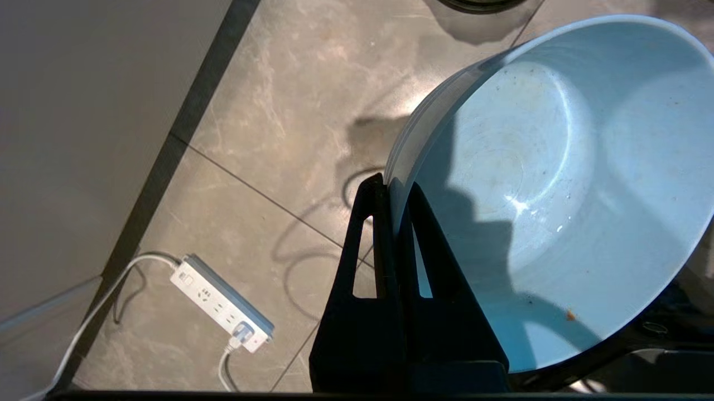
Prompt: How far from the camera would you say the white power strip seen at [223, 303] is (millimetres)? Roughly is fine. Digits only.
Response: 698

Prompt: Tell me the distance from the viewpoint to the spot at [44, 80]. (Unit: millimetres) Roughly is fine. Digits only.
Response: 323

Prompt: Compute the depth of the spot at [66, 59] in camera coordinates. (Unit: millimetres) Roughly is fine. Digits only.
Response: 330

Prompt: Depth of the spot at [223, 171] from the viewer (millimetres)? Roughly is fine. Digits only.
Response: 661

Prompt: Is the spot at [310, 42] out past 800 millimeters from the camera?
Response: no

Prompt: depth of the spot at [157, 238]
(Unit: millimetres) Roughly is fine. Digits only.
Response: 718

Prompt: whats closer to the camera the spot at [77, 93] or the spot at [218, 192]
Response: spot at [77, 93]

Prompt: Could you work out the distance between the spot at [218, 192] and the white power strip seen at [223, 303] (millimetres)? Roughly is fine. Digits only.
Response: 215

